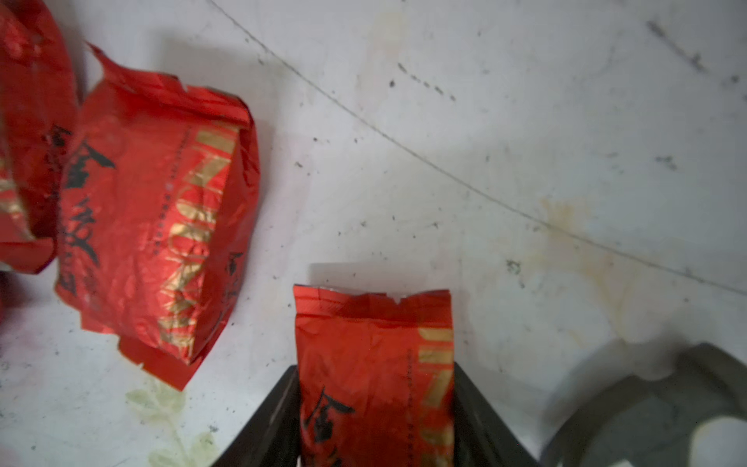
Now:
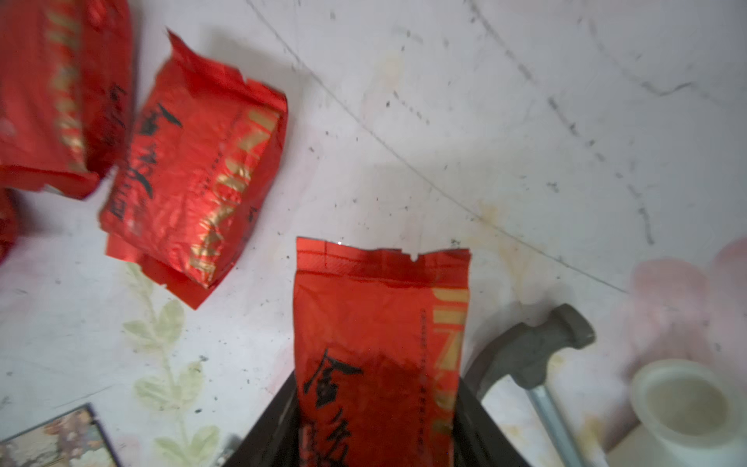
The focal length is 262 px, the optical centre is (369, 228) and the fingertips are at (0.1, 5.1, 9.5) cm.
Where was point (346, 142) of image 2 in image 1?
[342, 147]
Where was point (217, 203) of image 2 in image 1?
[177, 261]
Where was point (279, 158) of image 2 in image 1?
[257, 184]
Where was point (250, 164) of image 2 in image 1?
[211, 202]
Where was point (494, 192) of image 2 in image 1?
[566, 184]
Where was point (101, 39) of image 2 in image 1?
[29, 73]
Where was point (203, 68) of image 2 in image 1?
[138, 84]
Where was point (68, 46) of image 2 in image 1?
out of view
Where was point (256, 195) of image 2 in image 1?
[233, 238]
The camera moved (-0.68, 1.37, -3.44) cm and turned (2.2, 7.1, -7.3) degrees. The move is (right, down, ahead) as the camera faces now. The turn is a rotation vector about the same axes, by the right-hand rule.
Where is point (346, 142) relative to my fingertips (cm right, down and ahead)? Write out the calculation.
Same point in image 1: (342, 147)
Lens distortion: small
With the camera's turn undone = (342, 147) rotated by (-2.2, -7.1, 7.3) degrees = (319, 152)
Shift in x = 319 - 346 = -27 px
Pixels from centre = 319 - 369 = -50 px
Depth = (focal length * move right - pixels from centre * move ahead) / shift = (262 * (-0.68) - (-50) * (-3.44)) / (-27) = (-178.16 - 172) / (-27) = -350.16 / (-27) = 13.0 cm
Right of the camera ~ -1.1 cm
Down from the camera ~ -4.0 cm
Offset = (right, down, depth) - fingertips = (-1.1, -4.0, 13.0) - (0.1, 5.1, 9.5) = (-1.2, -9.1, 3.5) cm
Would the fingertips close on that exact spot? no
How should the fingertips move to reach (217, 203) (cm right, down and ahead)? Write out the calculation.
Same point in image 1: (177, 261)
Lens distortion: small
With the camera's turn undone = (177, 261) rotated by (-2.2, -7.1, 7.3) degrees = (117, 246)
Shift in x = 117 - 217 = -100 px
Pixels from centre = 117 - 369 = -252 px
Depth = (focal length * move right - pixels from centre * move ahead) / shift = (262 * (-0.68) - (-252) * (-3.44)) / (-100) = (-178.16 - 866.88) / (-100) = -1045.04 / (-100) = 10.5 cm
Right of the camera = (x - centre x) * depth / focal length = (217 - 369) * 10.5 / 262 = -6.1 cm
Down from the camera = (y - centre y) * depth / focal length = (203 - 228) * 10.5 / 262 = -1.0 cm
Offset = (right, down, depth) - fingertips = (-6.1, -1.0, 10.5) - (0.1, 5.1, 9.5) = (-6.2, -6.1, 1.0) cm
Would the fingertips close on that exact spot? no
